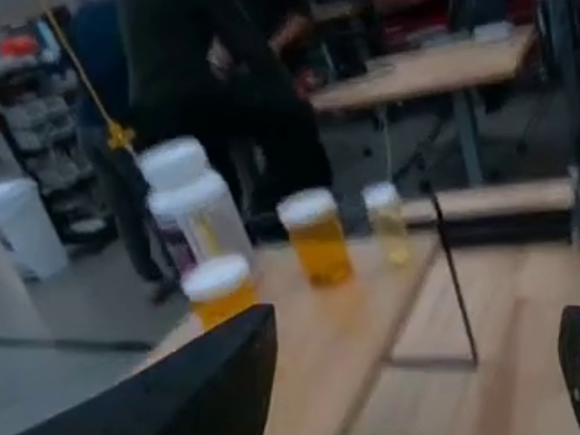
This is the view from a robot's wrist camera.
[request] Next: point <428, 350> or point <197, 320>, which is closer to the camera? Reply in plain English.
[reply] Point <197, 320> is closest.
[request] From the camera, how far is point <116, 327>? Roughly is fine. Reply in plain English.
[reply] I'd estimate 115 inches.
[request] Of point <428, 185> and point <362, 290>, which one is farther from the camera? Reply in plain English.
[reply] The more distant is point <428, 185>.
